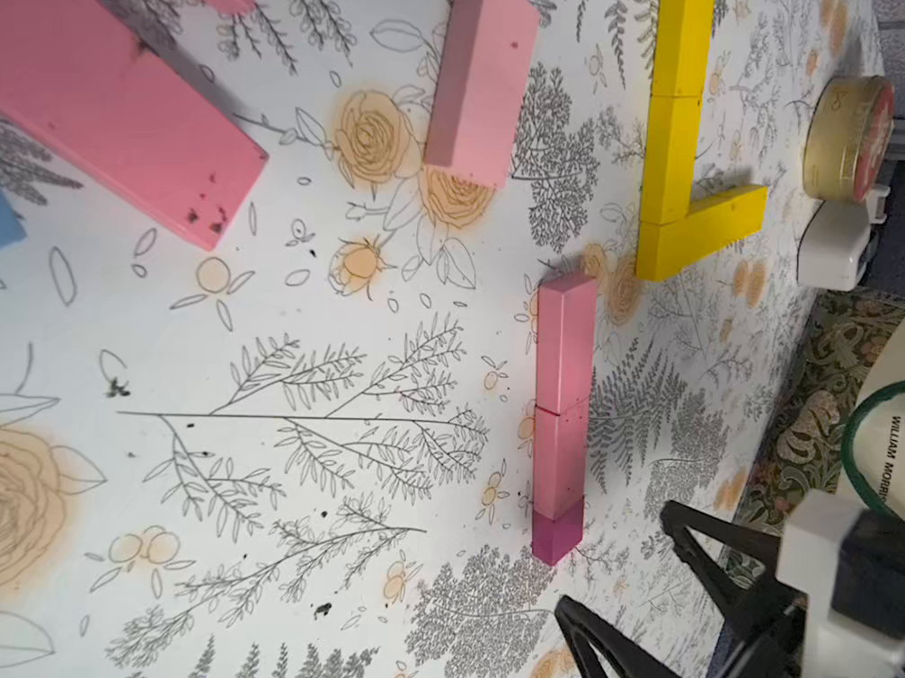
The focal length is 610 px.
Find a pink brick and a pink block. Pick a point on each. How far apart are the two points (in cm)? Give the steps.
Pink brick: at (494, 19), depth ≈ 20.1 cm
Pink block: at (32, 48), depth ≈ 11.9 cm
Offset across the image ≈ 10.2 cm
Depth offset = 20.1 − 11.9 = 8.2 cm
Total distance = √(offset across the image² + depth offset²) = √(10.2² + 8.2²) = 13.1 cm
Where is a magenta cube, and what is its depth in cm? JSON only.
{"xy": [554, 532], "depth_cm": 32.7}
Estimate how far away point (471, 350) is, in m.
0.259
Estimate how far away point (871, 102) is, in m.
0.486
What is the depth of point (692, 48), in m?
0.299
